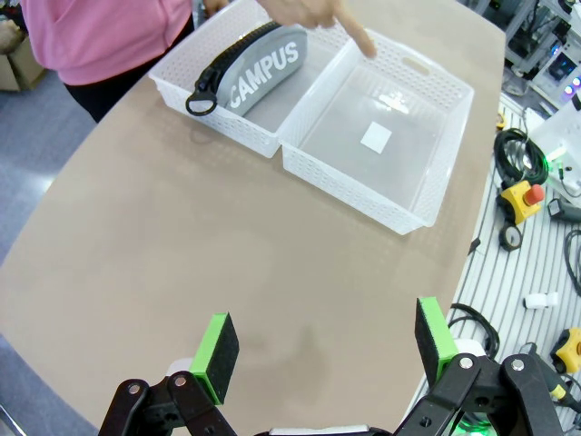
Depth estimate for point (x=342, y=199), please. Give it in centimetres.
about 43.9 cm

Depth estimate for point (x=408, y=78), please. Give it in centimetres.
about 51.4 cm

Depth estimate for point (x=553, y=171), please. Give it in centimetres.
about 66.0 cm

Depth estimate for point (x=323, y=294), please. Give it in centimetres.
about 40.2 cm

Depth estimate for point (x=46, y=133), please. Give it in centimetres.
about 140.7 cm

